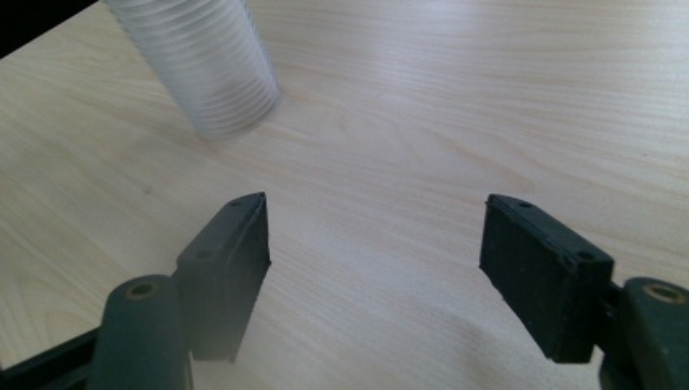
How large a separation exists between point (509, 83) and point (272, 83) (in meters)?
0.152

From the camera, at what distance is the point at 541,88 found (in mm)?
204

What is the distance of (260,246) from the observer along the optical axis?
94 mm

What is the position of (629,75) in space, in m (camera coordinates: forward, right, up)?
(0.196, 0.160, 0.066)

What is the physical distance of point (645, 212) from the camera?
0.147 m

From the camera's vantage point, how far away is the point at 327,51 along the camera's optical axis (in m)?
0.281

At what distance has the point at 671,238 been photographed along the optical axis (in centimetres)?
13.9

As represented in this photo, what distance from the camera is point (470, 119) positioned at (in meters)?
0.201

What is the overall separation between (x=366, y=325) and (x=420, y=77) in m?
0.166

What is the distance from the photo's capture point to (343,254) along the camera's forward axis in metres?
0.166

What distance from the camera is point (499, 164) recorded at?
0.178m

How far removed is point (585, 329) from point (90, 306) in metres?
0.212

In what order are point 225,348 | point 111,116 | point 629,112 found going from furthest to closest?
point 111,116 → point 629,112 → point 225,348

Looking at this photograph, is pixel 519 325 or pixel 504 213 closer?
pixel 504 213

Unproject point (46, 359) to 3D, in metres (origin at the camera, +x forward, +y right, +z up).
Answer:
(0.055, -0.047, -0.026)

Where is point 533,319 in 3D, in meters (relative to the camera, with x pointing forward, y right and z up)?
(0.080, 0.043, -0.029)

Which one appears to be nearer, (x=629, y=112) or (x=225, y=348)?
(x=225, y=348)

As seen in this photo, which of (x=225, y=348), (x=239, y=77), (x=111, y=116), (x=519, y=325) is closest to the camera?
(x=225, y=348)

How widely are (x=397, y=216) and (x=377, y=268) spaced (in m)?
0.029

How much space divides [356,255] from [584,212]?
10.2 cm

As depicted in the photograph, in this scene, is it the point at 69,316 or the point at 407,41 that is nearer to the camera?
the point at 69,316

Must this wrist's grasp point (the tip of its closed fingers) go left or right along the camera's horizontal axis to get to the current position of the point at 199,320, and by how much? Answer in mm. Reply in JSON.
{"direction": "left", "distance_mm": 38}

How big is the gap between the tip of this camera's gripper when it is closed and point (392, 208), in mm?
65

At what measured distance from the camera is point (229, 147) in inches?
9.21

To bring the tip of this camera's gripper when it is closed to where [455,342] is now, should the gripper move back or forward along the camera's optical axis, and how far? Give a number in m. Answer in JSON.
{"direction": "forward", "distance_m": 0.021}

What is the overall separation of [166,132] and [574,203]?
0.261 metres

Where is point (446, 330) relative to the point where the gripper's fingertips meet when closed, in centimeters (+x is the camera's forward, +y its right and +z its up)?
(2.4, 3.1, -4.6)
